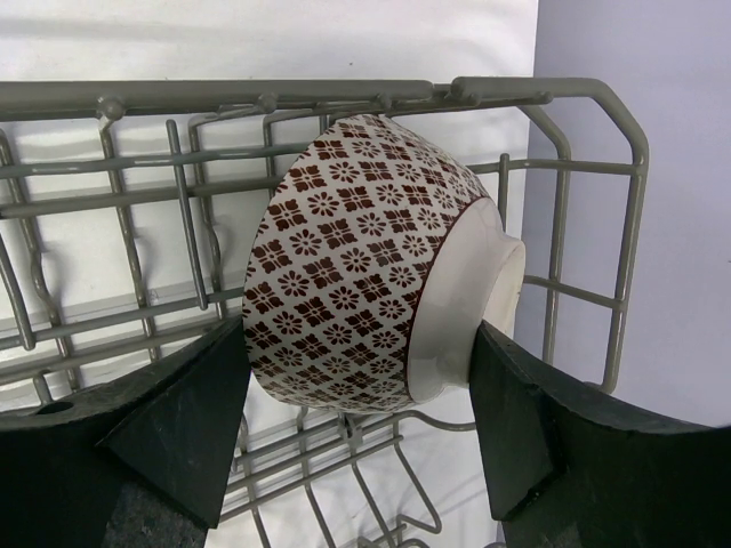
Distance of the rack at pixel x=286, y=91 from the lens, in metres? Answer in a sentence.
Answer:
In this image, the depth of the rack at pixel x=286, y=91 is roughly 0.095 metres.
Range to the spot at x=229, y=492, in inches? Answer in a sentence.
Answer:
The depth of the spot at x=229, y=492 is 8.4 inches.
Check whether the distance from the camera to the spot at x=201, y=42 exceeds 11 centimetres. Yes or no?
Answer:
Yes.
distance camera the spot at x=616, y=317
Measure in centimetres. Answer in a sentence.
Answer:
The spot at x=616, y=317 sits 19.3 centimetres from the camera.
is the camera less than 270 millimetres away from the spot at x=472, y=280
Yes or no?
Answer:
Yes.
